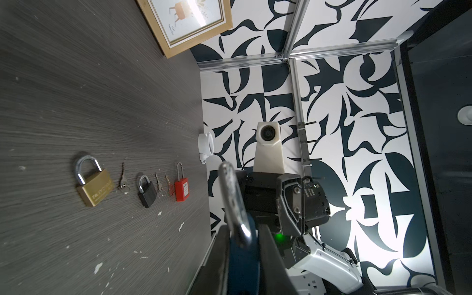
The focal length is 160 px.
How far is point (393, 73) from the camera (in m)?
0.780
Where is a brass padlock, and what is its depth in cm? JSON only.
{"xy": [94, 188], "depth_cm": 18.8}
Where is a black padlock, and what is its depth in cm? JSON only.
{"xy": [148, 194], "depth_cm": 28.2}
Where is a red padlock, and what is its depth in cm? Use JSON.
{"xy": [181, 184], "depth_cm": 40.1}
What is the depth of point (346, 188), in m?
0.740
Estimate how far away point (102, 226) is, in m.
0.204
